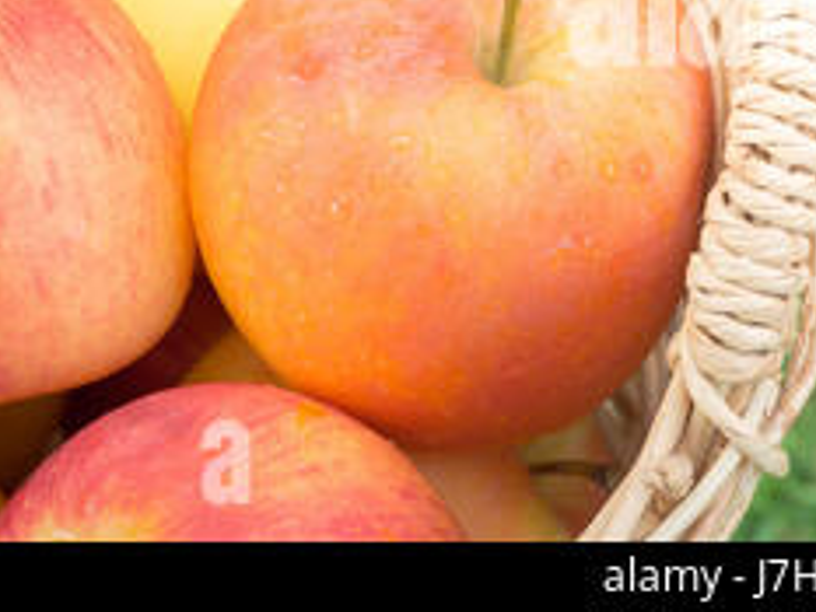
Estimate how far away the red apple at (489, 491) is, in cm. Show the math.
Opposite edges: (410, 456), (568, 538)
Real span ≈ 2.5 cm
Span in pixels = √((568 - 410)² + (538 - 456)²) = 178 px
Focal length ≈ 4210 px
Distance = focal length · real span / span in pixels = 4210 · 2.5 / 178 = 59.1 cm
